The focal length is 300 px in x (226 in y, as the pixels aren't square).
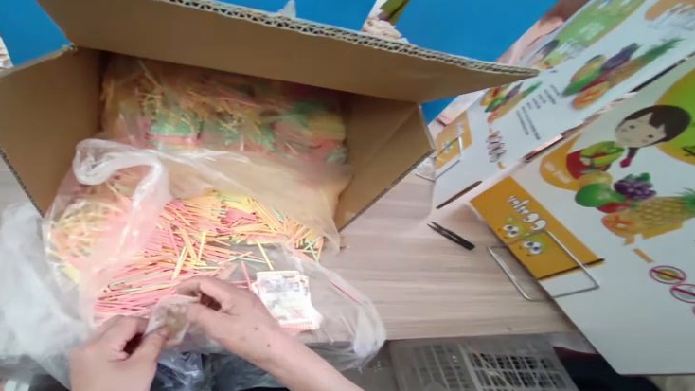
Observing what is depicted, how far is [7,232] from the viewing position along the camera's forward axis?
225mm

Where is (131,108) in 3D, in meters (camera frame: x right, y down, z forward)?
(-0.269, -0.154, 0.344)

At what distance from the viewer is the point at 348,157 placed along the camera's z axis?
21.76 inches

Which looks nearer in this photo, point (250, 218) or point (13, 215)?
point (13, 215)

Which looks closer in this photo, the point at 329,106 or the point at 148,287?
the point at 148,287

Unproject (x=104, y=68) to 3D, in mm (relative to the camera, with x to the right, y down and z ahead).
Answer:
(-303, -222, 343)

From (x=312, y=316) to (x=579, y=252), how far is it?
1.662 ft

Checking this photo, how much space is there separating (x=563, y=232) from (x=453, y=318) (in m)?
0.301

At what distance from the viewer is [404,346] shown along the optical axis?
1053 mm

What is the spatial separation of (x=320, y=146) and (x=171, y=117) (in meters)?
0.260

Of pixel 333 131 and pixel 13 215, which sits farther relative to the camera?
pixel 333 131

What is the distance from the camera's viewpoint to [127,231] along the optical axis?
244 mm

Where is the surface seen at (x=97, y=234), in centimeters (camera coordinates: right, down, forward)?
(-29.9, 5.5, 28.6)

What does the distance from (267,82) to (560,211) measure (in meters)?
0.608

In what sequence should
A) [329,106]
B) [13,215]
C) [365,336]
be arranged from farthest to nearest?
[329,106] → [365,336] → [13,215]

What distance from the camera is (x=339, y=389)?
23.6cm

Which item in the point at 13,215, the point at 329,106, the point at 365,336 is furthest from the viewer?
the point at 329,106

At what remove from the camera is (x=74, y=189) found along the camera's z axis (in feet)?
0.944

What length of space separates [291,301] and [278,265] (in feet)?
0.247

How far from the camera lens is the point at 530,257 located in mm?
726

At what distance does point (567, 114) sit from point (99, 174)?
0.662 m

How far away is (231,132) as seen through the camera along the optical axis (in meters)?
0.428

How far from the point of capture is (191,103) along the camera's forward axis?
1.294ft
